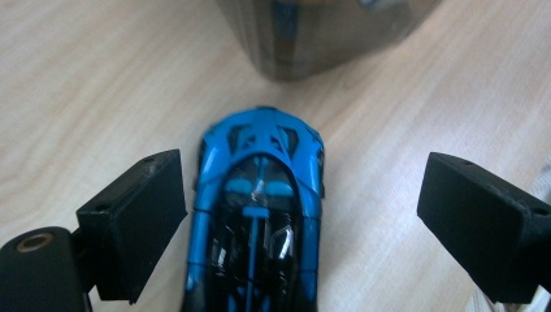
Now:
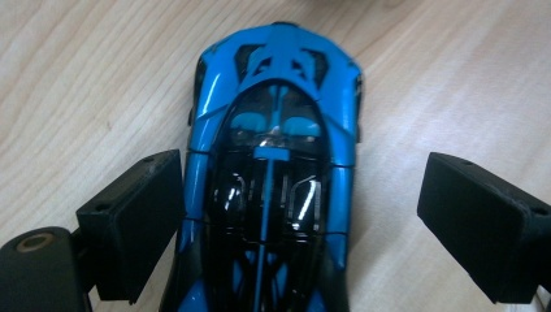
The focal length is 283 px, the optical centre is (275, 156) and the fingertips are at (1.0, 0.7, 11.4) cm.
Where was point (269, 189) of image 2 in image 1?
[254, 238]
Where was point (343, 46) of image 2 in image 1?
[311, 121]
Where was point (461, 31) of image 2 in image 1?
[404, 104]
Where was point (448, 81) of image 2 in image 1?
[396, 143]
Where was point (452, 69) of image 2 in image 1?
[399, 134]
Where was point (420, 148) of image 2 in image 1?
[375, 198]
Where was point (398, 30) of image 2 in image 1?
[354, 105]
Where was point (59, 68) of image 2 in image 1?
[88, 141]
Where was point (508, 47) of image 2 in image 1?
[440, 115]
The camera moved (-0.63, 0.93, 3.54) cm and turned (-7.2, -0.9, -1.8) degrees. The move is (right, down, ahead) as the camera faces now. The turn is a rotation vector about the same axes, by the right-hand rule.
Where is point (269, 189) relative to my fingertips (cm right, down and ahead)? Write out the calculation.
Same point in image 1: (254, 238)
Lens distortion: small
With the camera's turn undone = (254, 238) rotated by (7.2, 0.9, 1.8) degrees = (257, 200)
Disparity in x = 257 - 269 = -12 px
Pixels from centre = 257 - 275 = -18 px
Depth = (focal length × move right - pixels from centre × move ahead) / disparity = (283 × (-0.63) - (-18) × 3.54) / (-12) = (-178.29 - (-63.72)) / (-12) = -114.57 / (-12) = 9.5 cm
Right of the camera = (x - centre x) × depth / focal length = (269 - 275) × 9.5 / 283 = -0.2 cm
Down from the camera = (y - centre y) × depth / focal length = (189 - 156) × 9.5 / 283 = 1.1 cm
Offset = (right, down, depth) - fingertips = (-0.2, 1.1, 9.5) - (1.0, 0.7, 11.4) = (-1.2, 0.4, -1.9) cm
If I closed now, would that point be between the fingertips? yes
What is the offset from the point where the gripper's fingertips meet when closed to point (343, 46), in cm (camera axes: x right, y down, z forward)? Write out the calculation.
Same point in image 1: (311, 121)
Lens distortion: small
With the camera's turn undone = (311, 121) rotated by (7.2, 0.9, 1.8) degrees = (318, 85)
Disparity in y = 85 - 46 = 39 px
Pixels from centre = 85 - 156 = -71 px
Depth = (focal length × move down - pixels from centre × move ahead) / disparity = (283 × 0.93 - (-71) × 3.54) / 39 = (263.19 - (-251.34)) / 39 = 514.53 / 39 = 13.2 cm
Right of the camera = (x - centre x) × depth / focal length = (343 - 275) × 13.2 / 283 = 3.2 cm
Down from the camera = (y - centre y) × depth / focal length = (46 - 156) × 13.2 / 283 = -5.1 cm
Offset = (right, down, depth) - fingertips = (3.2, -5.1, 13.2) - (1.0, 0.7, 11.4) = (2.2, -5.8, 1.8) cm
If I closed now, would that point be between the fingertips? no
